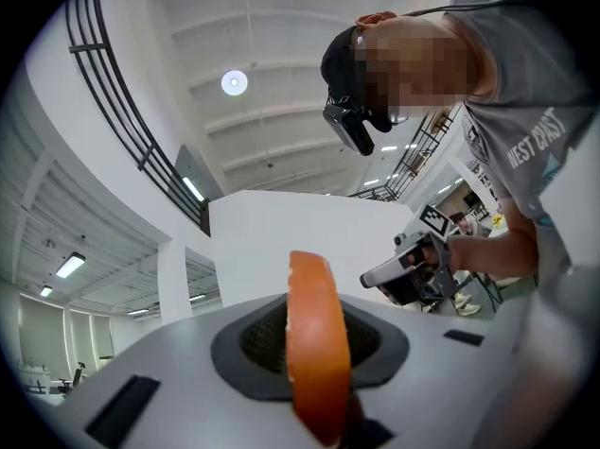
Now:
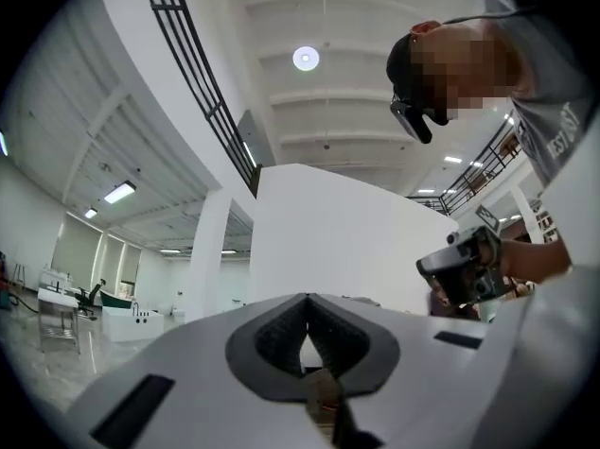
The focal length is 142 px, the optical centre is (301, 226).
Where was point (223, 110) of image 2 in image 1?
[157, 152]
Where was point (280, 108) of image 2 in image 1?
[217, 135]
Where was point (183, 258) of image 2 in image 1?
[153, 315]
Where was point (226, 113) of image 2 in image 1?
[161, 155]
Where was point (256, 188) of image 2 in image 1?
[208, 225]
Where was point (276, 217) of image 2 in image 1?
[236, 251]
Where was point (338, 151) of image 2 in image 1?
[282, 166]
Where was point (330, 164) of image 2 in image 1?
[277, 181]
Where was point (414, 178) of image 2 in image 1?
[358, 174]
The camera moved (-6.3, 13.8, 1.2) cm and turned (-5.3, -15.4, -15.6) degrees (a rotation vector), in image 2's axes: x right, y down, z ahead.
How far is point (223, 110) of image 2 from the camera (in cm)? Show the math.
In image 1: (157, 152)
Lens distortion: too large to triangulate
Depth ≈ 170.1 cm
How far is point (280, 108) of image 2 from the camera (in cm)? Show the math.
In image 1: (217, 135)
Lens distortion: too large to triangulate
Depth ≈ 391.3 cm
